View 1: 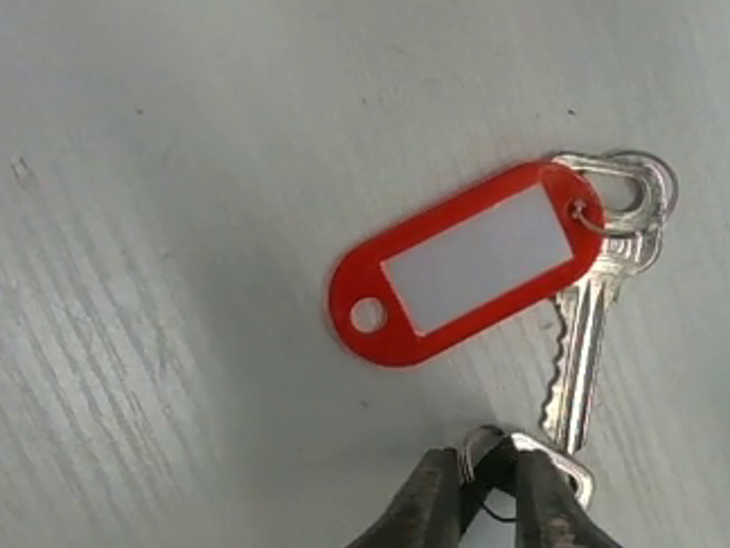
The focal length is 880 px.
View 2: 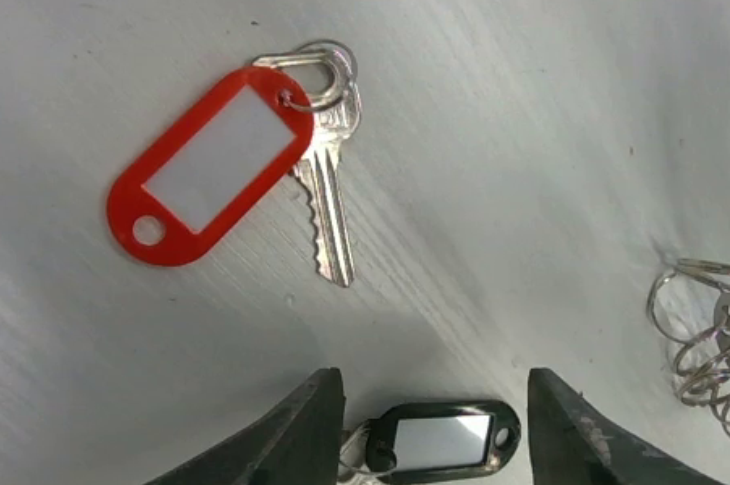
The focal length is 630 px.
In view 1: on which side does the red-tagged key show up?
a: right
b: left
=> a
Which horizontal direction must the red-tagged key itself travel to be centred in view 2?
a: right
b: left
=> a
